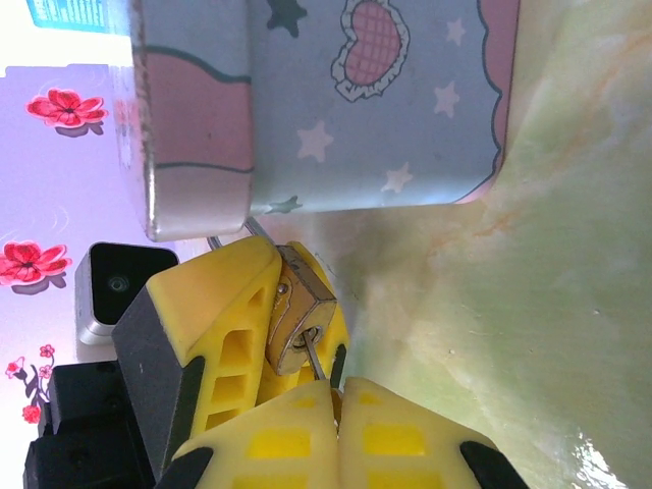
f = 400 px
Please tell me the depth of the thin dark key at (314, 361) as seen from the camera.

The thin dark key at (314, 361) has a depth from the camera of 11.7 centimeters.

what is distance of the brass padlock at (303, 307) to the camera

The estimated depth of the brass padlock at (303, 307) from the camera is 10.9 centimeters.

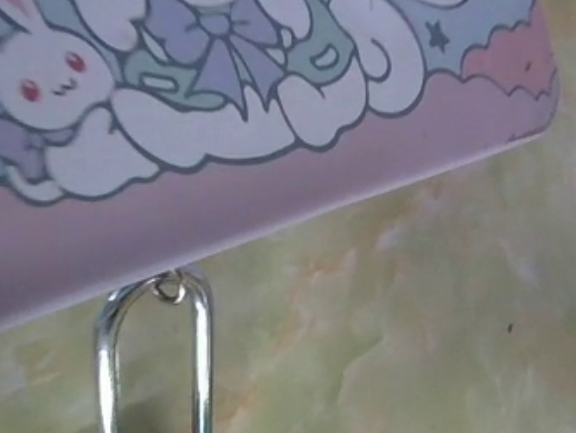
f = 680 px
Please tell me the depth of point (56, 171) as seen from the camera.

Point (56, 171) has a depth from the camera of 7.1 centimeters.

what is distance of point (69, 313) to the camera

The estimated depth of point (69, 313) from the camera is 14.5 centimeters.

